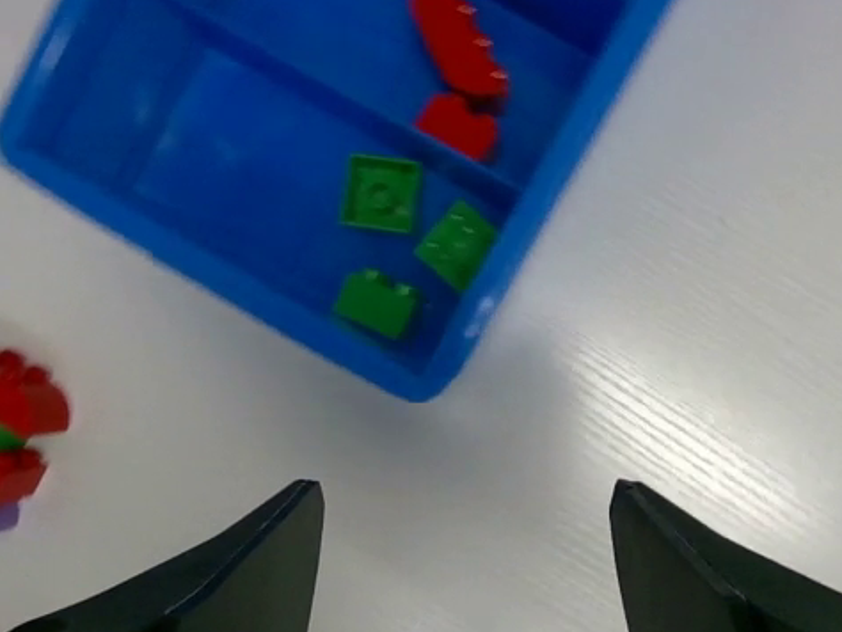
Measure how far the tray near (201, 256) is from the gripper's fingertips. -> 16.7 cm
